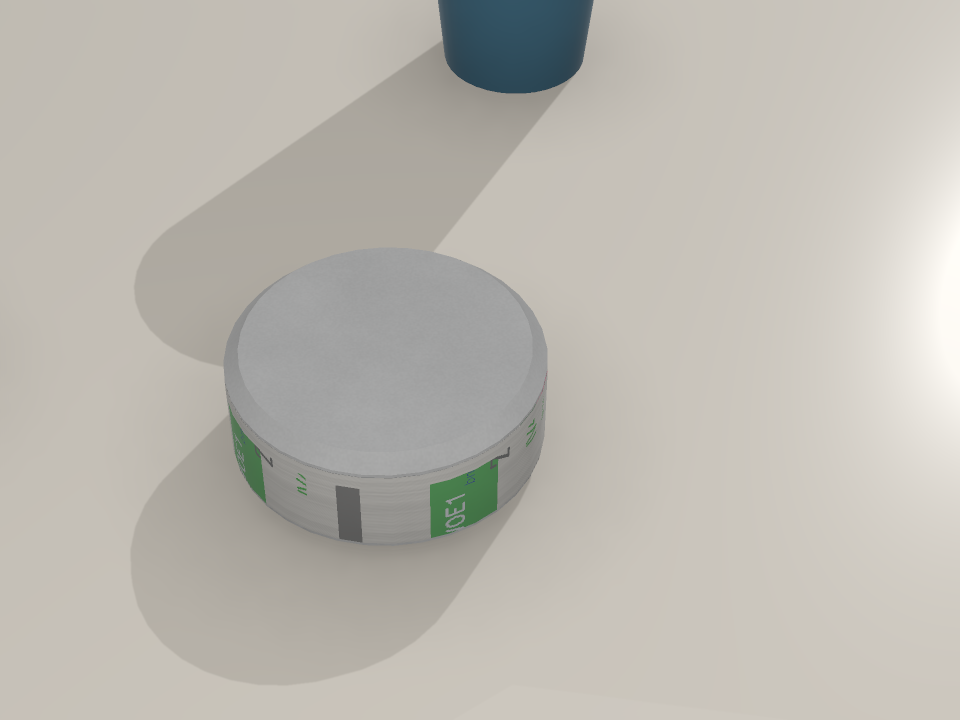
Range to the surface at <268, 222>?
54.4 centimeters

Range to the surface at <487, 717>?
41.5 centimeters

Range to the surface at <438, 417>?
43.6 centimeters

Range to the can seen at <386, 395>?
44.2 centimeters

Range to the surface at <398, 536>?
44.4 centimeters

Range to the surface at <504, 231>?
54.2 centimeters

